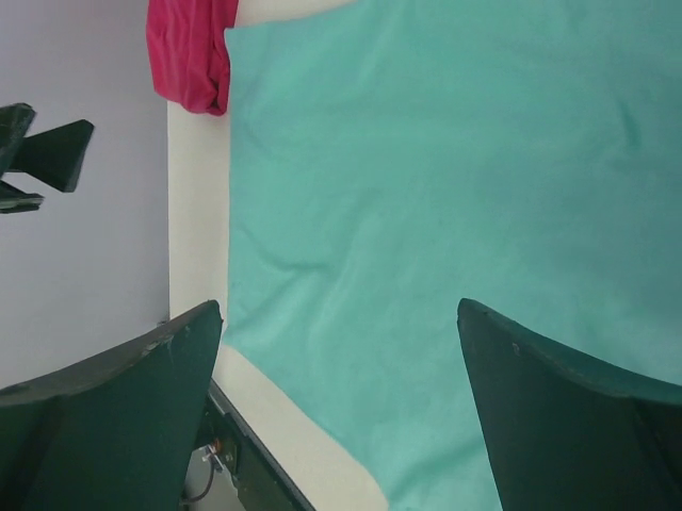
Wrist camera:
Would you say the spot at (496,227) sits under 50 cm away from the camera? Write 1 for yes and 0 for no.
1
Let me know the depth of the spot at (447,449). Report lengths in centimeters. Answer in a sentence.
The depth of the spot at (447,449) is 34.6 cm.
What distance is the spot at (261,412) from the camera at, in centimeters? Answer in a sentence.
The spot at (261,412) is at a depth of 60.8 cm.
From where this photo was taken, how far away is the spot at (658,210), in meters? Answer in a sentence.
The spot at (658,210) has a depth from the camera of 0.214 m.
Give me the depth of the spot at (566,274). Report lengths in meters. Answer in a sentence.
The spot at (566,274) sits 0.254 m from the camera.
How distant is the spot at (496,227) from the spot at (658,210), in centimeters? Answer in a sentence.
The distance from the spot at (658,210) to the spot at (496,227) is 9.2 cm.
